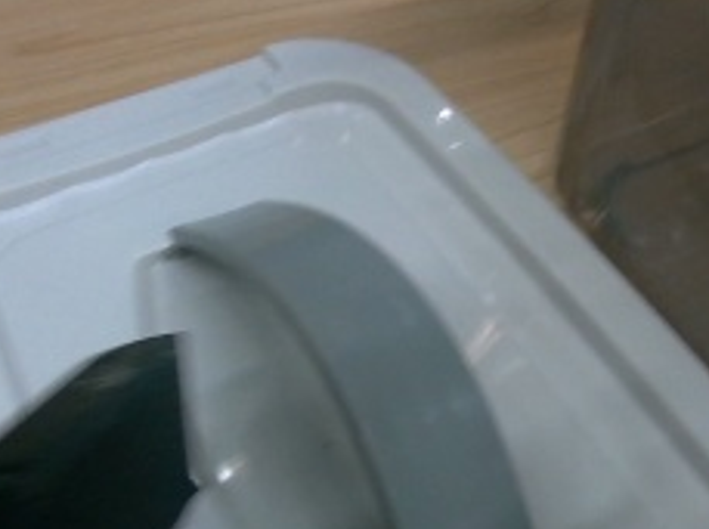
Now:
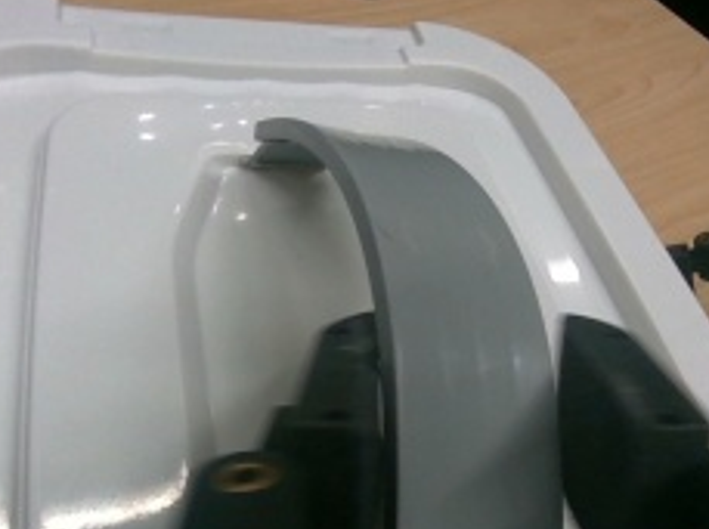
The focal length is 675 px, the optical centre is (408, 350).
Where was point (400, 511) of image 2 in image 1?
moved
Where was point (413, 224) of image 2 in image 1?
moved
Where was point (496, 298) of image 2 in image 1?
moved
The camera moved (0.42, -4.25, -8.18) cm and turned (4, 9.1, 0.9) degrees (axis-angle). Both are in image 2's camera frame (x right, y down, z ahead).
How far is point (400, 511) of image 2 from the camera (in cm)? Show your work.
Same point in image 1: it moved, so can't triangulate
Estimated depth ≈ 7.6 cm
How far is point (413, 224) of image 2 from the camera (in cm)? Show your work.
Same point in image 1: it moved, so can't triangulate
Estimated depth ≈ 9.2 cm
